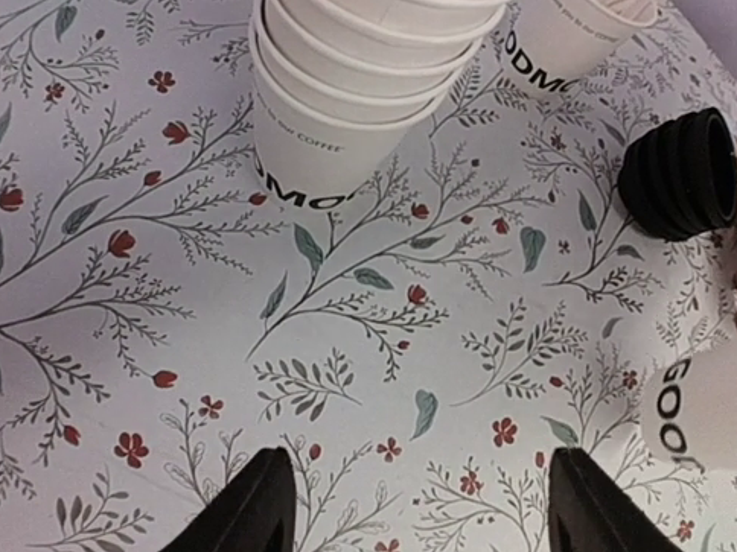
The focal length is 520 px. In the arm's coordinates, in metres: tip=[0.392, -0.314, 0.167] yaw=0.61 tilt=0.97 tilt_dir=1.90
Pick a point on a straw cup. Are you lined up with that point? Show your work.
Straw cup: at (574, 14)
Spot straight below the gripper: (300, 460)
Gap right in the image ≈ 0.136 m
Gap up in the image ≈ 0.260 m
Image right, in the arm's axes = (cos(yaw), sin(yaw)) = (cos(0.61), sin(0.61)) = (0.820, 0.573)
Image up, in the arm's axes = (-sin(yaw), cos(yaw)) = (-0.573, 0.820)
Move = gap right × image right + gap up × image up = 0.136 × (0.820, 0.573) + 0.260 × (-0.573, 0.820) = (-0.037, 0.291) m
New position = tip + move = (0.392, -0.314) + (-0.037, 0.291) = (0.355, -0.023) m
Distance to move = √((-0.037)² + 0.291²) = 0.293 m
Lined up (within 0.02 m)? 0.293 ≥ 0.02, so no
